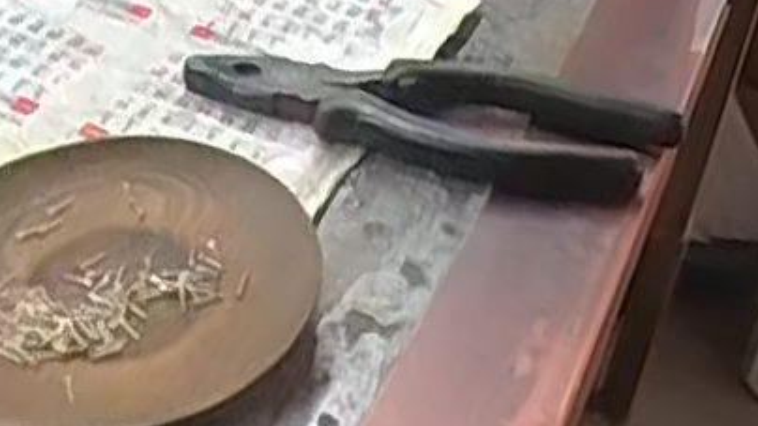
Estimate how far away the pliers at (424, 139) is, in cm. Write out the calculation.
Edges: (185, 61), (662, 149)
Actual size parallel to the image plane ≈ 16.8 cm
Apparent size = √((662 - 185)² + (149 - 61)²) = 485 px
Focal length ≈ 1280 px
Distance from the camera = focal length × actual size / apparent size = 1280 × 16.8 / 485 = 44.3 cm
